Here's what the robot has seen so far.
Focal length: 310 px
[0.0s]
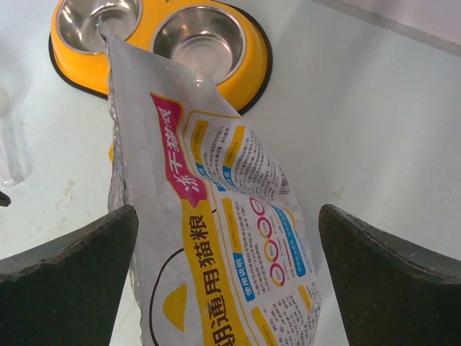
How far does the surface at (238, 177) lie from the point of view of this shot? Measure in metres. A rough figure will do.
approx. 0.28 m
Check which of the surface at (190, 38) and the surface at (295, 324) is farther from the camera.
the surface at (190, 38)
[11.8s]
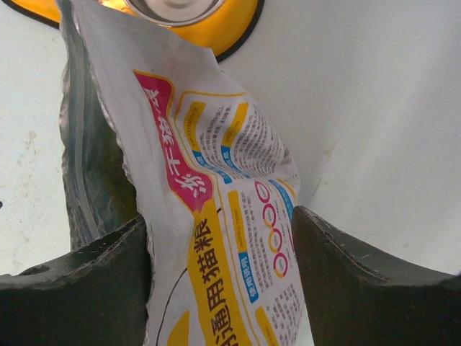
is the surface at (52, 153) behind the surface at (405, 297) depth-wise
yes
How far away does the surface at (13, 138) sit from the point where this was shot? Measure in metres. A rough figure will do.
approx. 0.40 m
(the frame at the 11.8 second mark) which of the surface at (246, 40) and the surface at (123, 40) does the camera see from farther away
the surface at (246, 40)
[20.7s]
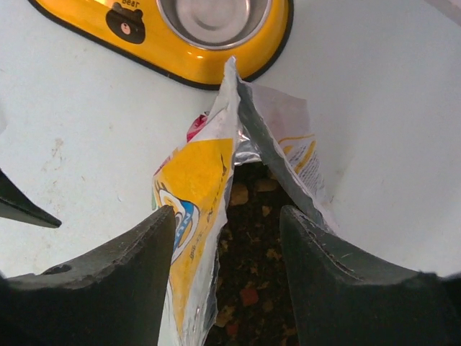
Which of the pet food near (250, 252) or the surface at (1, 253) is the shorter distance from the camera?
the pet food near (250, 252)
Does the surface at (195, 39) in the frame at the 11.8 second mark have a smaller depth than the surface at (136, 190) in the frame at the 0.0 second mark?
no
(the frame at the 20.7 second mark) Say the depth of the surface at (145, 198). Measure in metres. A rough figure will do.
approx. 0.42 m
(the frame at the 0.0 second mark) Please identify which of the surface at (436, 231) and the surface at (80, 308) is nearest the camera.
the surface at (80, 308)
